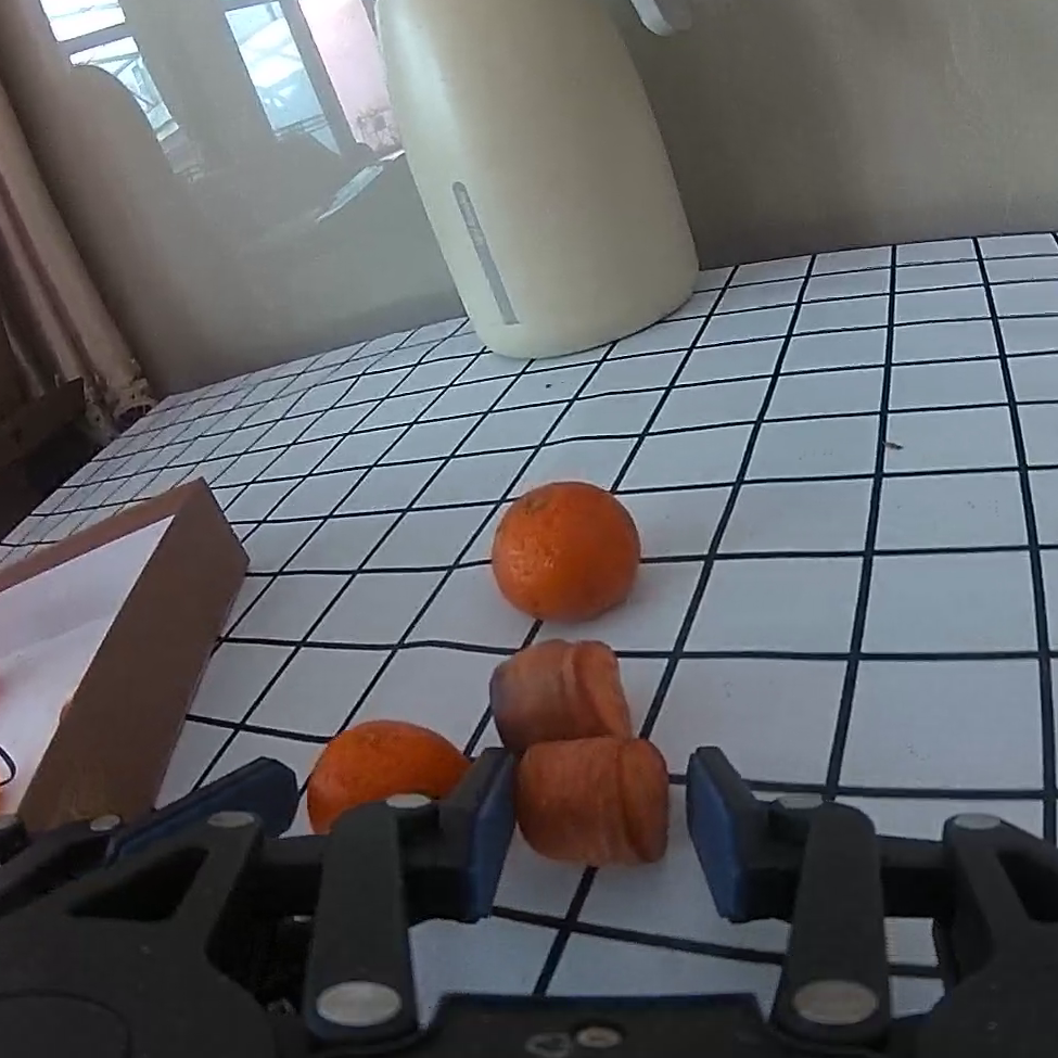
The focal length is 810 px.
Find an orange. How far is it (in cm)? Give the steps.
Position in the image: (568, 547)
Endpoints: (493, 551), (640, 551)
Size in pixels = 640 − 493 = 147 px
Physical size ≈ 4.2 cm
Depth = focal length × physical size / size in pixels = 810 × 4.2 / 147 = 23.1 cm
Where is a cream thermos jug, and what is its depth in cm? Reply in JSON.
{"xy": [532, 141], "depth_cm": 34.2}
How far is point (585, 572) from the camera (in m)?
0.220
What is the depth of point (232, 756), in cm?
23.7
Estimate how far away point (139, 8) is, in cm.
46.5
